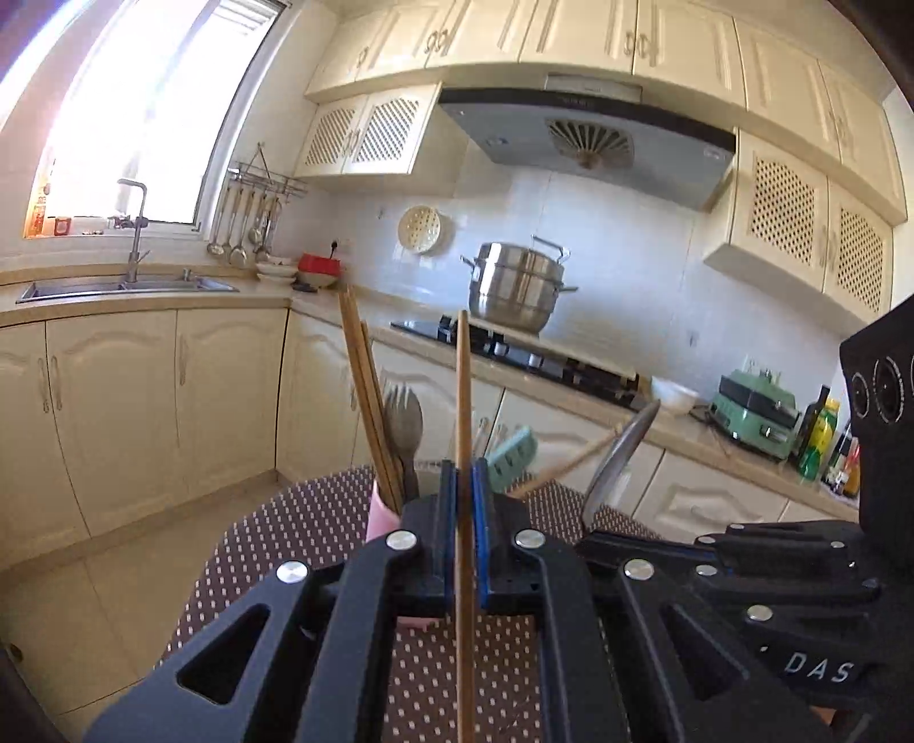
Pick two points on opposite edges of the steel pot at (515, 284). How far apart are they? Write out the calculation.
Physical span ≈ 28.9 cm
Edges: (469, 295), (562, 280)
Span in pixels = √((562 - 469)² + (295 - 280)²) = 94 px
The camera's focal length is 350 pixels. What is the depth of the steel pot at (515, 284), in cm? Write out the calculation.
Distance = focal length · physical span / span in pixels = 350 · 28.9 / 94 = 107.6 cm
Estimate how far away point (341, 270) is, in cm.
172.1
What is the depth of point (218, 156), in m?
1.043
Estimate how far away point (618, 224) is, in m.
1.133
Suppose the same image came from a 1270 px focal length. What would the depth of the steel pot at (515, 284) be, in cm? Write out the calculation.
Distance = focal length · physical span / span in pixels = 1270 · 28.9 / 94 = 390.5 cm
